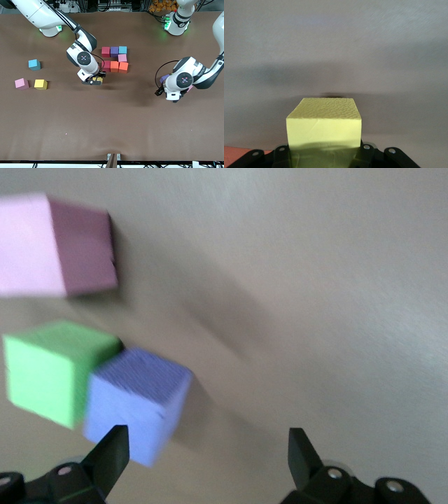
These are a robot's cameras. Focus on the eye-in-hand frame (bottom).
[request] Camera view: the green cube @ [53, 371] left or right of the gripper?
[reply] Easy: left.
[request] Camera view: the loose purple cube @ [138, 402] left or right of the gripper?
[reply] Easy: left.
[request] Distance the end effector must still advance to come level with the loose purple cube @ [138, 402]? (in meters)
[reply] 0.032 m ahead.
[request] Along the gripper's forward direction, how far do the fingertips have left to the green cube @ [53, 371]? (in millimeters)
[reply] 41 mm more.
